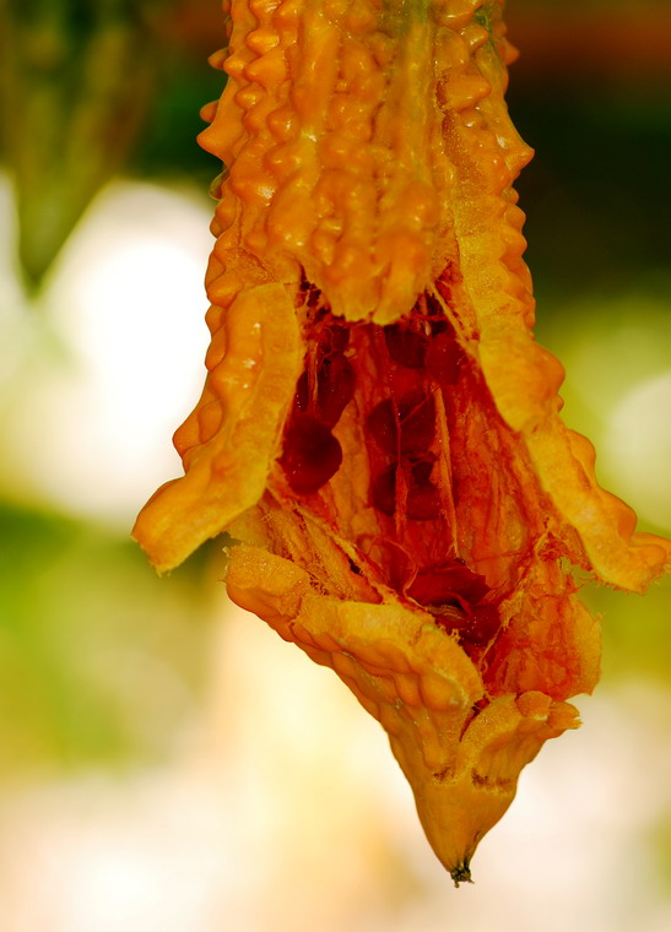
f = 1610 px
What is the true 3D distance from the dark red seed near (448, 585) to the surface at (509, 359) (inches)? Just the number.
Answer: 1.6
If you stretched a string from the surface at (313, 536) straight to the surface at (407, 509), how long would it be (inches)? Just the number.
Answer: 0.6
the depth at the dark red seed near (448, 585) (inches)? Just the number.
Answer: 9.8
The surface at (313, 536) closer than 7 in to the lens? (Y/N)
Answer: N
